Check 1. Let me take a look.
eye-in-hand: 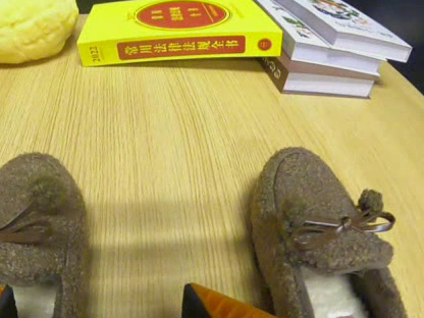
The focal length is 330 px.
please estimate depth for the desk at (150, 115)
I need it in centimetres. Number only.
35.5
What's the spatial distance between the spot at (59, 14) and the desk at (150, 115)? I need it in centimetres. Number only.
20.2
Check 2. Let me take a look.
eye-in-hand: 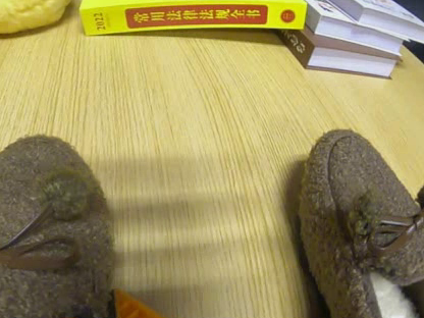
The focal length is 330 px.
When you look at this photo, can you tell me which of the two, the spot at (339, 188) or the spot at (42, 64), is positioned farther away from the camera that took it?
spot at (42, 64)
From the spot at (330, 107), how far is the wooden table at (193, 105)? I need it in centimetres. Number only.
15.2
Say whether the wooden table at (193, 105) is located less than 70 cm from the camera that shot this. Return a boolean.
true
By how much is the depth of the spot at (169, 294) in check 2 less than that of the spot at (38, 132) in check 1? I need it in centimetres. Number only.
13.0
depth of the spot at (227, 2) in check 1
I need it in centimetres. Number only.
49.3
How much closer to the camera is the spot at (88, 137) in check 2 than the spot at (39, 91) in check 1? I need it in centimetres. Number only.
10.9
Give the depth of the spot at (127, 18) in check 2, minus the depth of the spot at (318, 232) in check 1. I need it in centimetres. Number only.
16.0
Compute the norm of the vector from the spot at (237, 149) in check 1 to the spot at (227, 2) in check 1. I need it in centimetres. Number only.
31.8
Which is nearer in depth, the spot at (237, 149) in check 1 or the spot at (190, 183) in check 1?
spot at (190, 183) in check 1
